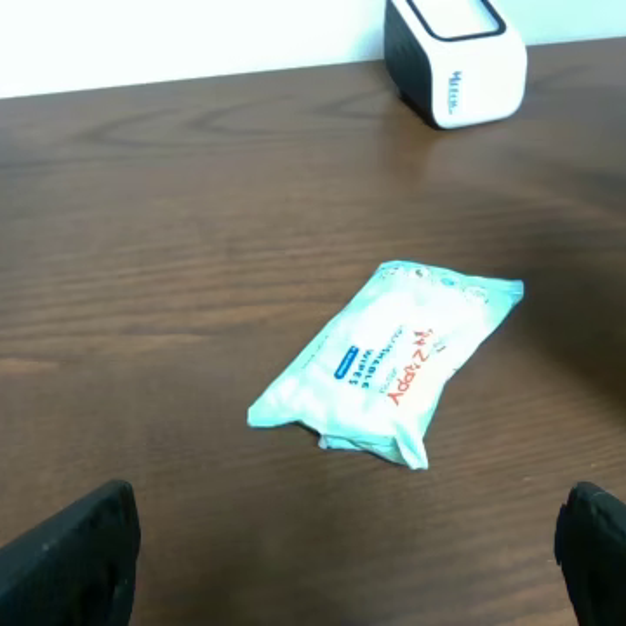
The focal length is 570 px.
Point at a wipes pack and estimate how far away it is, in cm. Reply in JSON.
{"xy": [359, 388], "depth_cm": 24.5}
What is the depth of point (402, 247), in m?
0.355
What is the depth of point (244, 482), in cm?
23.8
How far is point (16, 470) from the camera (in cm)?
24.1
